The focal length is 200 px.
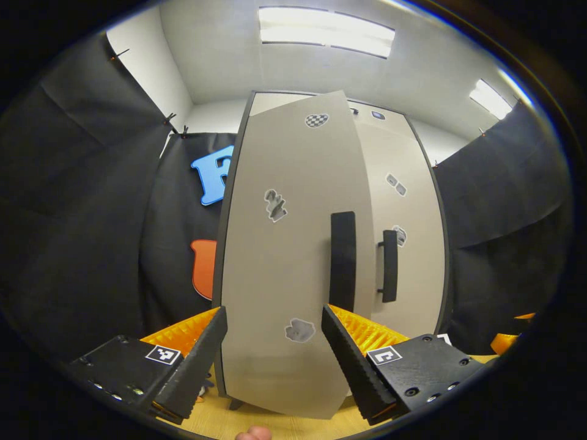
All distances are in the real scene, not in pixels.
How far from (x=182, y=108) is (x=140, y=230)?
68.18 inches

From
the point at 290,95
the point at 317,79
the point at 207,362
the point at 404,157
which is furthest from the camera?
the point at 317,79

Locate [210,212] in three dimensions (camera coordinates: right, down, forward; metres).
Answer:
(-0.435, -0.043, 0.956)

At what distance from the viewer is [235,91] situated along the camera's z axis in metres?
1.70

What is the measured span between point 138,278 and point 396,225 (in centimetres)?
98.8

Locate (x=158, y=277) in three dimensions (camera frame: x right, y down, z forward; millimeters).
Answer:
(-624, 305, 711)

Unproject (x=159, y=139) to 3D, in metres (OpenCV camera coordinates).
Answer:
(-0.728, -0.515, 0.802)

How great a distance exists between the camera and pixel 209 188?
0.97 meters

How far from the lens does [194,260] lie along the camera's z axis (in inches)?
33.26

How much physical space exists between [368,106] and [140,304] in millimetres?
1283

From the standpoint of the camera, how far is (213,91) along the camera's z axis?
1.64m

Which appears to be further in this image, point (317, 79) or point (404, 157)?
point (317, 79)

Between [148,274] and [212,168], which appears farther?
[212,168]

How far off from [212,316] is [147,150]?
101.2 cm

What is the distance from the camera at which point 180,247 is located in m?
0.82

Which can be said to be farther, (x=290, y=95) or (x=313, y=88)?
(x=313, y=88)

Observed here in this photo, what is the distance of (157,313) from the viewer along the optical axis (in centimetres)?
66.5

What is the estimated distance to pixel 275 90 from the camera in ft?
1.74

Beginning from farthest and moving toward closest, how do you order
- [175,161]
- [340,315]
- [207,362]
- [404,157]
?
1. [175,161]
2. [404,157]
3. [340,315]
4. [207,362]

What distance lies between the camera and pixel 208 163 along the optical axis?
995 millimetres

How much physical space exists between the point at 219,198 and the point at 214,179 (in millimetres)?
132

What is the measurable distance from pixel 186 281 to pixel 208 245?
233mm

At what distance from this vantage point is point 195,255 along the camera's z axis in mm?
848
